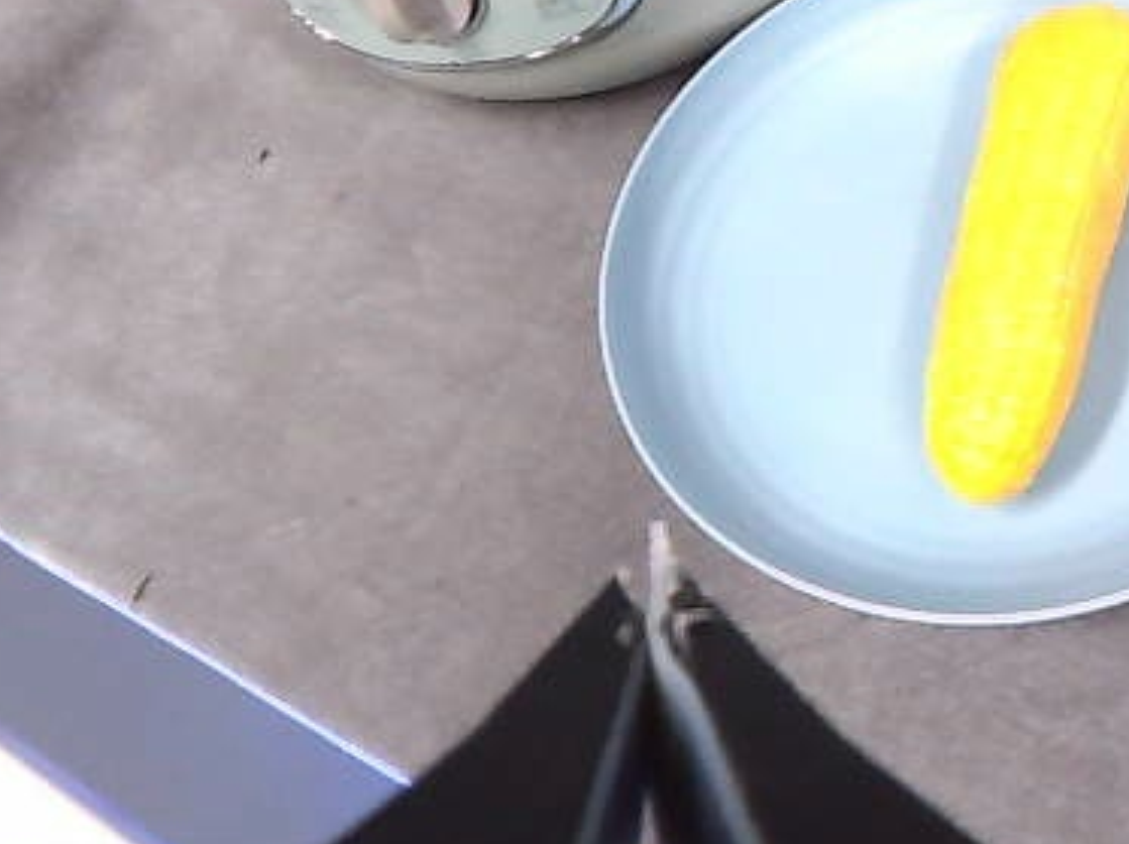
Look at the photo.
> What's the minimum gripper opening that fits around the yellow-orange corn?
1.4 inches
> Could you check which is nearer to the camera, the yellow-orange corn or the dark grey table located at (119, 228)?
the yellow-orange corn
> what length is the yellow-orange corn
5.1 inches
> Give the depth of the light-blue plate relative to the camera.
15.1 inches
